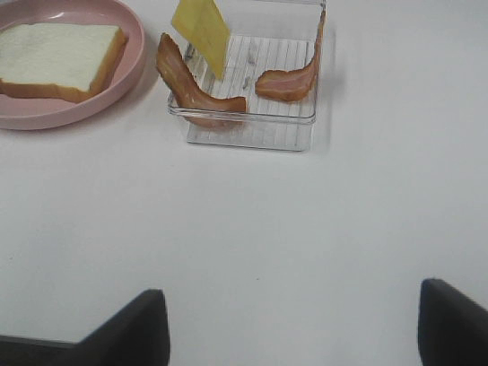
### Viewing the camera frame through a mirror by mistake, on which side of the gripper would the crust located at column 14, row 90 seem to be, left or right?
right

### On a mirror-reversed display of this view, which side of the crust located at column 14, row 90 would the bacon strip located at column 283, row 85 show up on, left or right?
left

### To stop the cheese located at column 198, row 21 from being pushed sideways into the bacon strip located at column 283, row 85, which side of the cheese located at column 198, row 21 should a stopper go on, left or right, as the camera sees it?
right

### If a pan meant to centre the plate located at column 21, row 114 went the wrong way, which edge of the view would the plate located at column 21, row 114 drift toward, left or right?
left

